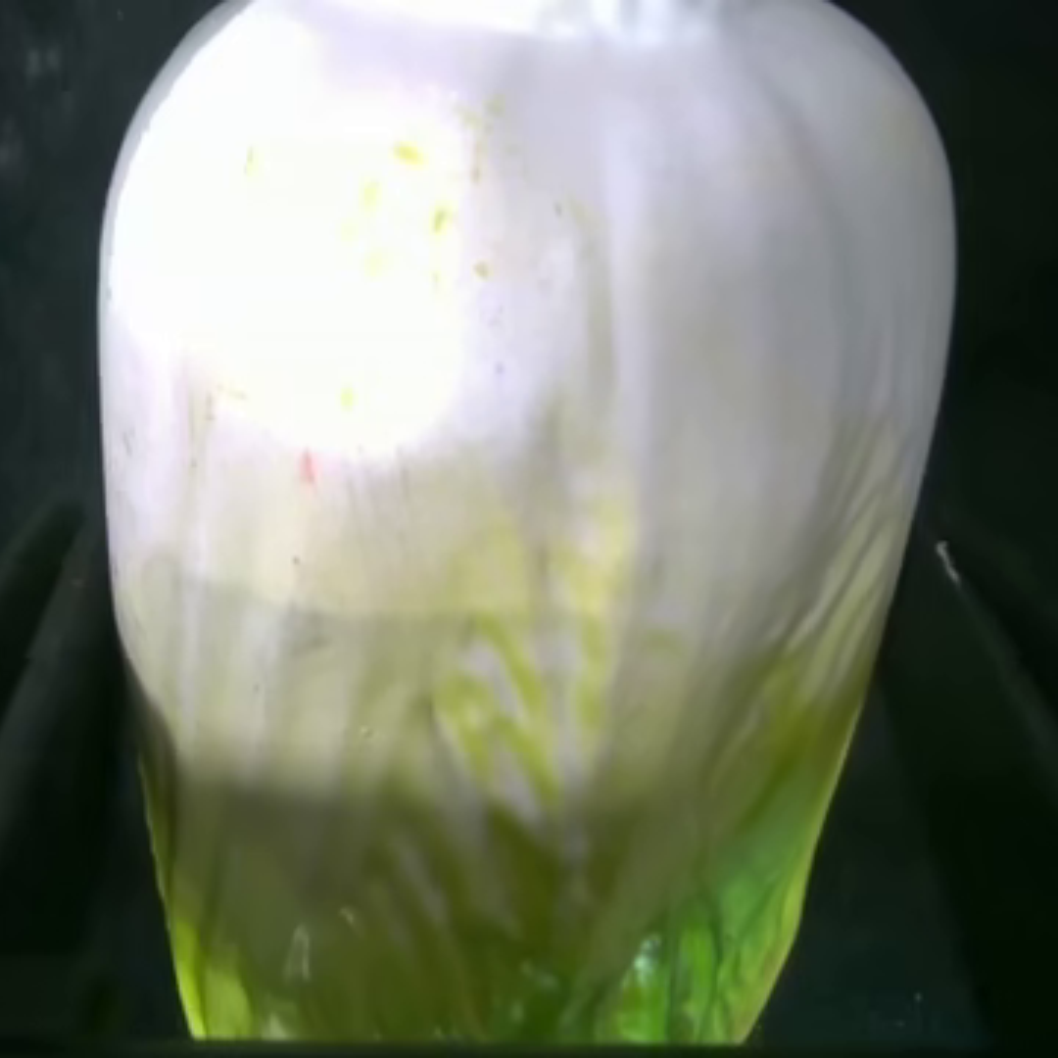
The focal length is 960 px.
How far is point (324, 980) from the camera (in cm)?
8.9
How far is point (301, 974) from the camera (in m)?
0.090
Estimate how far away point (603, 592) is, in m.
0.078
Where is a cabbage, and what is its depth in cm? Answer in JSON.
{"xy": [521, 442], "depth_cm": 7.4}
